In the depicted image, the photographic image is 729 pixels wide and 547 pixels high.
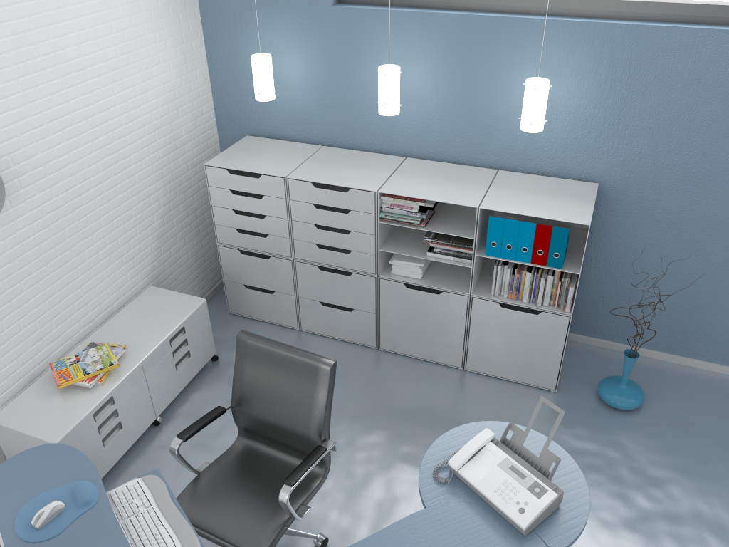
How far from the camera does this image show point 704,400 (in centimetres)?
373

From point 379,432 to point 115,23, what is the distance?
8.68 ft

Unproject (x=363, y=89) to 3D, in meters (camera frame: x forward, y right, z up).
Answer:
(3.86, -0.01, 1.12)

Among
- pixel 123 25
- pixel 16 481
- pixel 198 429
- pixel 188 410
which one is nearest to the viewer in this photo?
pixel 16 481

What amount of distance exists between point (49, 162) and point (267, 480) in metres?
1.88

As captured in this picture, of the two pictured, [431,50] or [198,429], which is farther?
[431,50]

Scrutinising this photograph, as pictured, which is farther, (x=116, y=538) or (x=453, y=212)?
(x=453, y=212)

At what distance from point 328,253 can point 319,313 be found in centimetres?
50

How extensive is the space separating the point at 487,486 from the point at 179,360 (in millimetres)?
2116

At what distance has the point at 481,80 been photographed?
3562mm

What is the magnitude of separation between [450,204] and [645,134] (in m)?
1.13

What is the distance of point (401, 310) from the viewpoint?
3919 millimetres

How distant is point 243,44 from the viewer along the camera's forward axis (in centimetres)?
400

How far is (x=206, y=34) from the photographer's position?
160 inches

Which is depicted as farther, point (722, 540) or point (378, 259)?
point (378, 259)

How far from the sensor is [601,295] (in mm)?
3974

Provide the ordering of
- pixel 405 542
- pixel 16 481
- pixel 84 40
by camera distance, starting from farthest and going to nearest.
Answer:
pixel 84 40
pixel 16 481
pixel 405 542

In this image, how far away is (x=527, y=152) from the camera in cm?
368

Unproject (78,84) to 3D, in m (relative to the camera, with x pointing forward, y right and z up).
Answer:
(3.21, -1.45, 0.96)

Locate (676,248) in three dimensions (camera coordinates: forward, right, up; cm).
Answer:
(364, 180, 14)

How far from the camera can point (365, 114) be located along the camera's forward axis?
3936 millimetres

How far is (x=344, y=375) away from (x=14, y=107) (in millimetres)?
2301

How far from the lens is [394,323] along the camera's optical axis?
3.99 m
